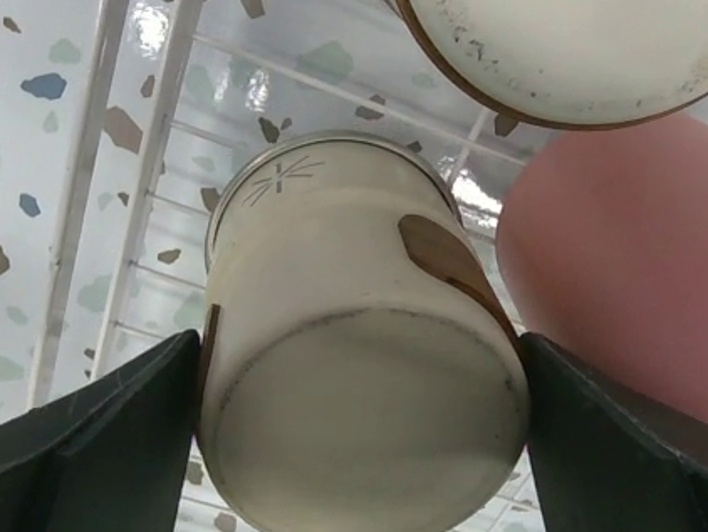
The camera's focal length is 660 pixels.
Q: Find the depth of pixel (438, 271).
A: roughly 13.2 cm
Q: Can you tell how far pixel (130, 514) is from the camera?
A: roughly 11.0 cm
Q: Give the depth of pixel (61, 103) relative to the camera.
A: roughly 23.6 cm
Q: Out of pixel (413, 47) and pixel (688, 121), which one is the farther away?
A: pixel (413, 47)
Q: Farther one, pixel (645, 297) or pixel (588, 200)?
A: pixel (588, 200)
